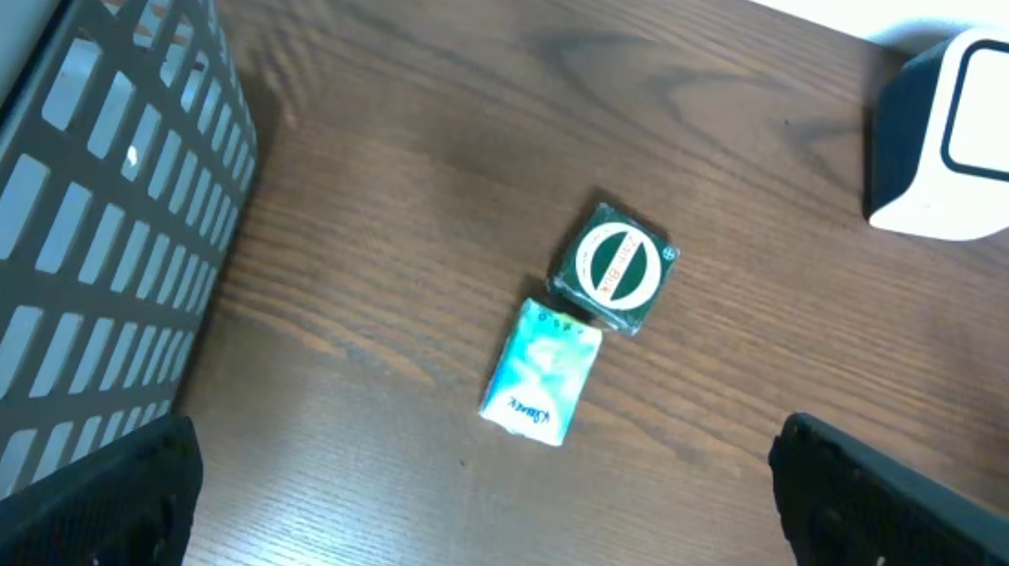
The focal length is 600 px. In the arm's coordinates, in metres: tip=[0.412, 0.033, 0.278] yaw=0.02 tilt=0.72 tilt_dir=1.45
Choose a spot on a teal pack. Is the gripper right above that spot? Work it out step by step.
Teal pack: pixel (552, 345)
Where the gripper would land: (420, 409)
Gap right in the picture ~ 0.076 m
Gap up in the picture ~ 0.038 m
Picture right, in the arm's axes = (cos(yaw), sin(yaw)) = (cos(0.02), sin(0.02)) = (1.000, 0.020)
Picture up, in the arm's axes = (-sin(yaw), cos(yaw)) = (-0.020, 1.000)
Move = gap right * picture right + gap up * picture up = 0.076 * (1.000, 0.020) + 0.038 * (-0.020, 1.000) = (0.075, 0.040) m
Goal = tip + move = (0.412, 0.033) + (0.075, 0.040) = (0.487, 0.073) m
Length of the move = sqrt(0.075**2 + 0.040**2) = 0.085 m
Lined up (within 0.02 m)? 0.085 >= 0.02, so no
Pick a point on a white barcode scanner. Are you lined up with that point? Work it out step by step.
White barcode scanner: pixel (966, 110)
Where the gripper would land: (420, 409)
Gap right in the picture ~ 0.333 m
Gap up in the picture ~ 0.186 m
Picture right, in the arm's axes = (cos(yaw), sin(yaw)) = (cos(0.02), sin(0.02)) = (1.000, 0.020)
Picture up, in the arm's axes = (-sin(yaw), cos(yaw)) = (-0.020, 1.000)
Move = gap right * picture right + gap up * picture up = 0.333 * (1.000, 0.020) + 0.186 * (-0.020, 1.000) = (0.329, 0.193) m
Goal = tip + move = (0.412, 0.033) + (0.329, 0.193) = (0.741, 0.226) m
Length of the move = sqrt(0.329**2 + 0.193**2) = 0.381 m
Lined up (within 0.02 m)? 0.381 >= 0.02, so no
